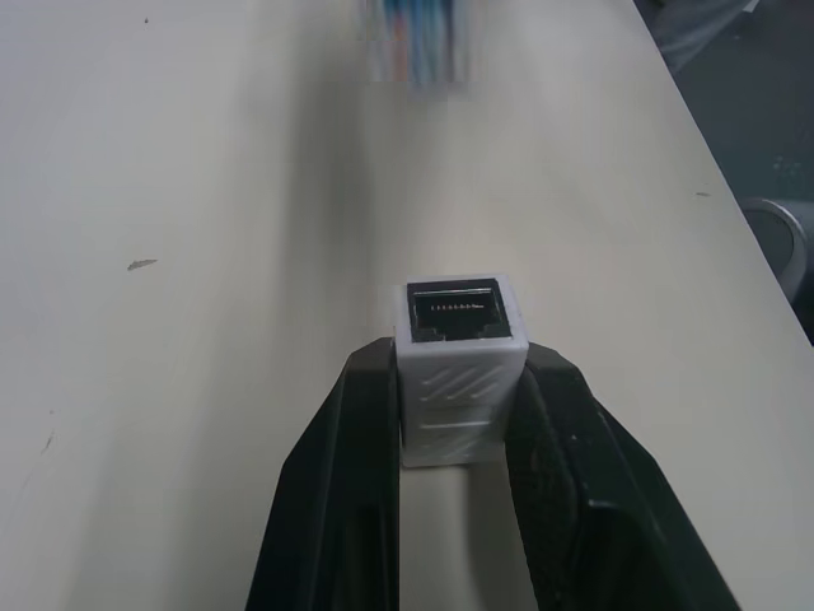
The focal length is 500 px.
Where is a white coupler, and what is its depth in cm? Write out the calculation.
Pixel: (462, 362)
Edge pixels: (399, 375), (523, 368)
Size in the image = √((523 − 399)² + (375 − 368)²) = 124 px
Real size ≈ 2.0 cm
Depth = focal length × real size / size in the image = 500 × 2.0 / 124 = 8.1 cm
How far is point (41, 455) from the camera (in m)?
0.096
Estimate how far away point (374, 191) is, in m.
0.136
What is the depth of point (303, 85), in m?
0.160
